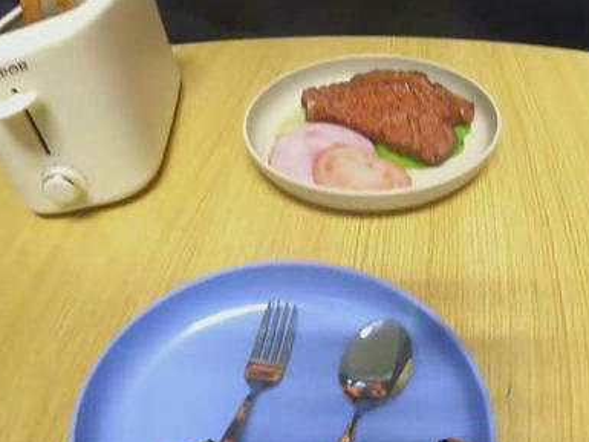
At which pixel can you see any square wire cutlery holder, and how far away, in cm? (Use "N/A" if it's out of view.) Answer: N/A
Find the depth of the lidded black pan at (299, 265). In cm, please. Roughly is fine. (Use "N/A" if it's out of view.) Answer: N/A
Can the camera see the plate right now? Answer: Yes
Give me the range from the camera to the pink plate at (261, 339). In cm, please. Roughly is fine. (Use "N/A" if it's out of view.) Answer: N/A
